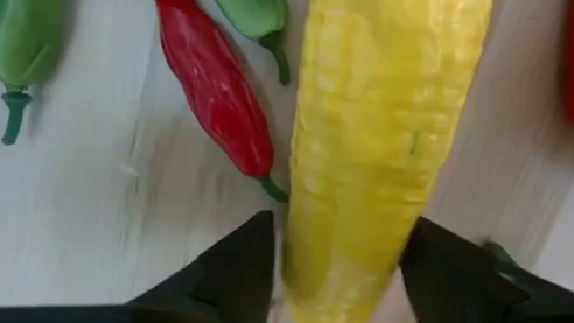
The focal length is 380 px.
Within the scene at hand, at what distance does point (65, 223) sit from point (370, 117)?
94mm

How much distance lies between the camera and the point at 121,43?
3.93 inches

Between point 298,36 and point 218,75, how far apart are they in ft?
0.077

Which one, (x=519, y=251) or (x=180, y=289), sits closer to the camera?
(x=180, y=289)

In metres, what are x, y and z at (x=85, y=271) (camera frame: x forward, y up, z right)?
(0.116, -0.033, -0.061)

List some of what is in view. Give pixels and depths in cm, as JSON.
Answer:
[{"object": "worktop", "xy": [124, 184], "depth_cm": 11.0}, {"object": "yellow corn cob", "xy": [384, 126], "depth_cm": 7.3}]

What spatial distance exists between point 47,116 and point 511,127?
13.1 cm

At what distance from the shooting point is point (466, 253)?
0.248 ft

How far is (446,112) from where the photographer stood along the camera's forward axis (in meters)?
0.073

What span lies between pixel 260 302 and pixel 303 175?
3.1 centimetres

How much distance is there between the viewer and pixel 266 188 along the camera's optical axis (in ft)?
0.358

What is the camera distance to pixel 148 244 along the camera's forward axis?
0.115m

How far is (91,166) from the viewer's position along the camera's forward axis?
0.354ft

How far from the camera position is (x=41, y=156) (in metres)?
0.107

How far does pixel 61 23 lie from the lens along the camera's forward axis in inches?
3.78

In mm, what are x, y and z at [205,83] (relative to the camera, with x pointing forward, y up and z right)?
(93, 19, -20)

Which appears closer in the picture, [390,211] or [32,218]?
[390,211]

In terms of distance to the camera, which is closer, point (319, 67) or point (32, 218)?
point (319, 67)
